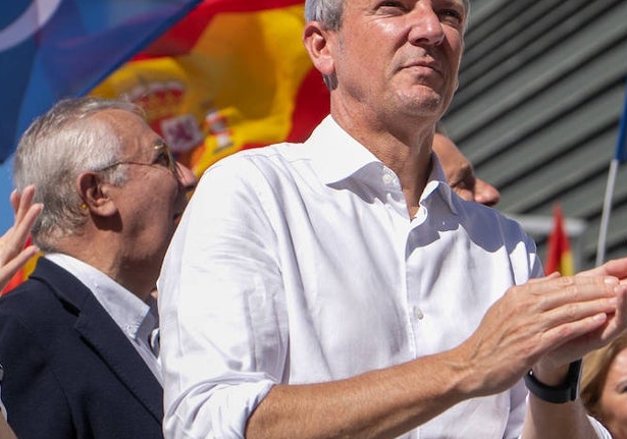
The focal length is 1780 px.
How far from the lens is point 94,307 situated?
429 cm

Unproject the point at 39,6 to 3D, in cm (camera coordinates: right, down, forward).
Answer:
(-121, -94, 784)

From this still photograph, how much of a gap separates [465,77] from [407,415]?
126ft

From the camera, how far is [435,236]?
10.8 ft

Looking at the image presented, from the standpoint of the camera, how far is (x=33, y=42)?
773 centimetres

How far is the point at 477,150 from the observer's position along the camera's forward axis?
131 feet

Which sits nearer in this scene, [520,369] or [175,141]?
[520,369]

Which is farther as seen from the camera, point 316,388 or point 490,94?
point 490,94

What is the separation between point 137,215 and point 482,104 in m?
35.4

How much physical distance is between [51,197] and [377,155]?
1.72m

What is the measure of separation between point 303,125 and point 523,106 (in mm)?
30031

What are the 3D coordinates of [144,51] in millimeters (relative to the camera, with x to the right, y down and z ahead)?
(-777, -773, 8170)

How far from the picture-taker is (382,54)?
3.37 meters

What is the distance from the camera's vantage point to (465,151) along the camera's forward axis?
40.4 meters

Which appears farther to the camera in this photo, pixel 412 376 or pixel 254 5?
pixel 254 5

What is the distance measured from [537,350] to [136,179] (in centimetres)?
232

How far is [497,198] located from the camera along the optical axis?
544 centimetres

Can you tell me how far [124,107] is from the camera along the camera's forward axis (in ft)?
16.9

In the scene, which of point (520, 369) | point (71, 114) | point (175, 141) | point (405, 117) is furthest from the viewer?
point (175, 141)

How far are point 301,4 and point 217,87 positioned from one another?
563 mm

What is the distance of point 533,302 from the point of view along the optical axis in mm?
2757

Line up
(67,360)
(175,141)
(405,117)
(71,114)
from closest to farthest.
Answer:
1. (405,117)
2. (67,360)
3. (71,114)
4. (175,141)

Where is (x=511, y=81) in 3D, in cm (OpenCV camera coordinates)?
(428, -298, 3846)
